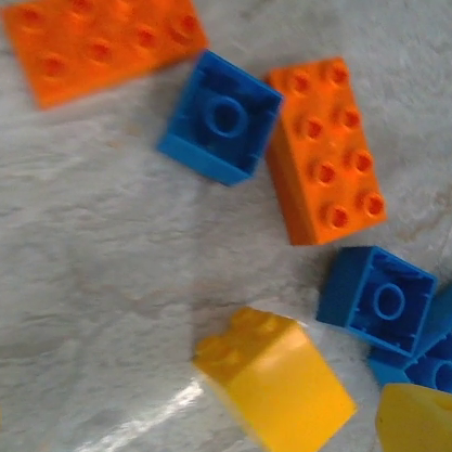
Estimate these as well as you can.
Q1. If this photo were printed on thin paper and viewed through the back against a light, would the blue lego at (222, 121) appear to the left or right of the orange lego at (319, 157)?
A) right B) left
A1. A

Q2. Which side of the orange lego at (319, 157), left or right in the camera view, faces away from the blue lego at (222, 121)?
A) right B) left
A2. A

